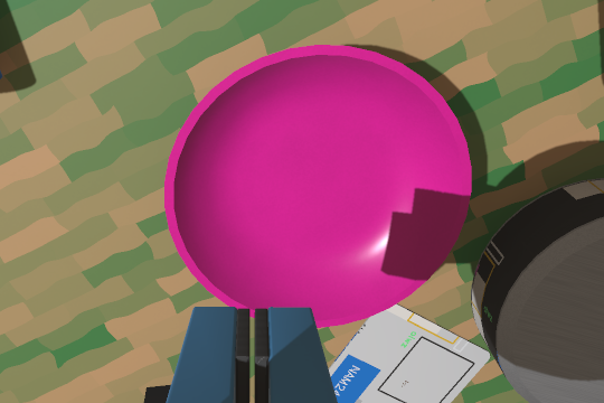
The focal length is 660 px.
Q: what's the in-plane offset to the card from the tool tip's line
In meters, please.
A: right: 0.061 m / down: 0.091 m
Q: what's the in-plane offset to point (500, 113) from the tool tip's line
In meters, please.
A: right: 0.085 m / up: 0.011 m
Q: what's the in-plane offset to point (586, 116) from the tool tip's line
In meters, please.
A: right: 0.115 m / up: 0.010 m
